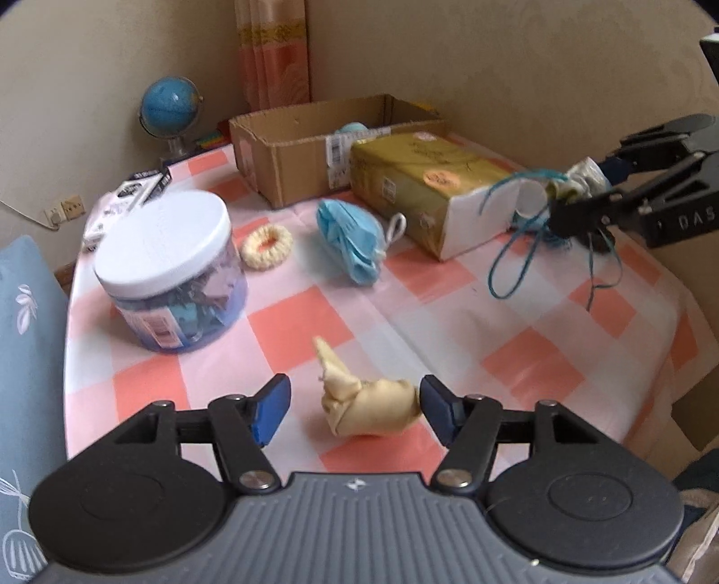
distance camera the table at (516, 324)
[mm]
roughly 218 mm
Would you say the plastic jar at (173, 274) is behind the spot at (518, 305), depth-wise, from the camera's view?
no
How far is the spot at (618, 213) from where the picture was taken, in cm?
roughly 12.4 cm
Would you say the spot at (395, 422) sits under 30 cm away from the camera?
yes
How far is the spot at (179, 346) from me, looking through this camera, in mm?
roughly 199 mm
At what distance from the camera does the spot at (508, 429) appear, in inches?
roughly 3.4 in
